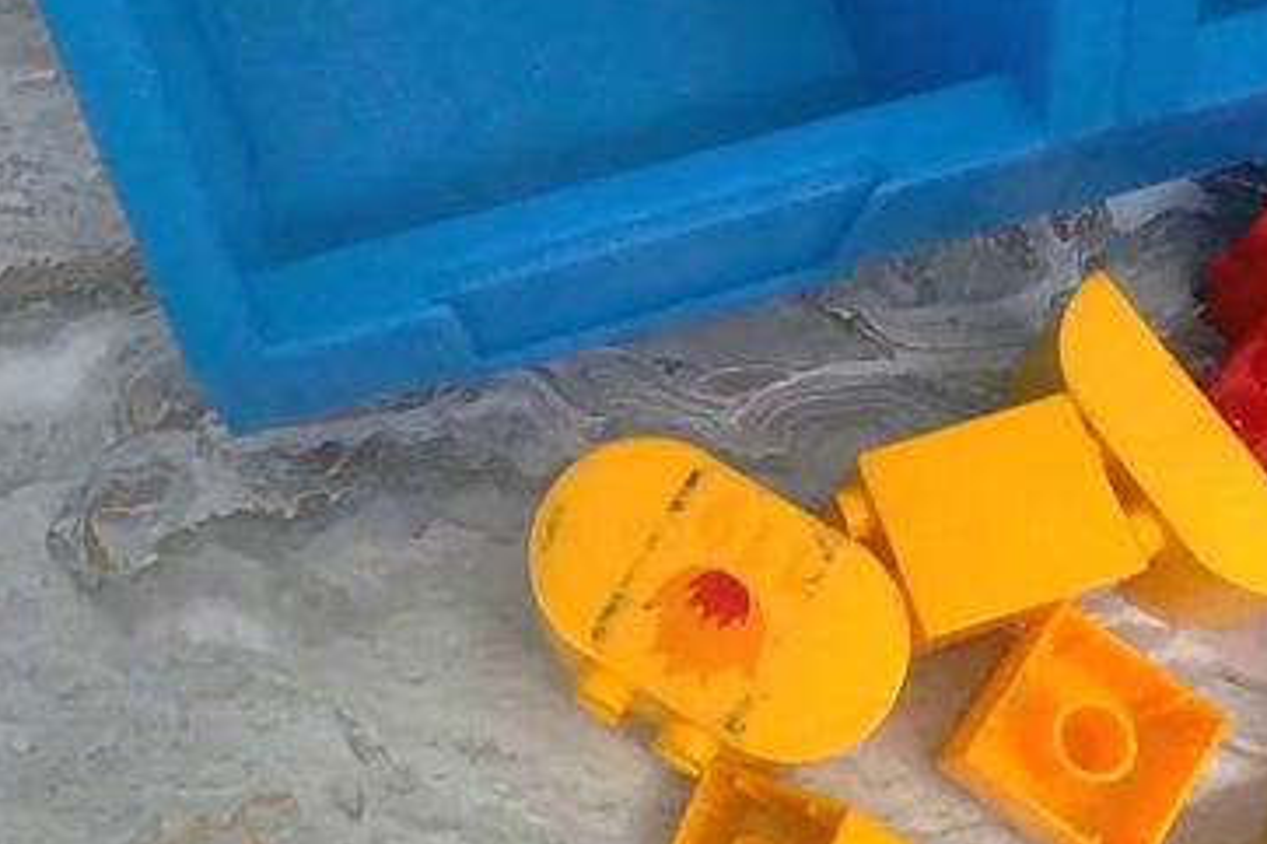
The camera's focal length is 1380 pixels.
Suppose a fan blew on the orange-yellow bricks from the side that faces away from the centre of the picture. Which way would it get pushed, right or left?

left

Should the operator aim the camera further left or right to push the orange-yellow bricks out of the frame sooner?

left

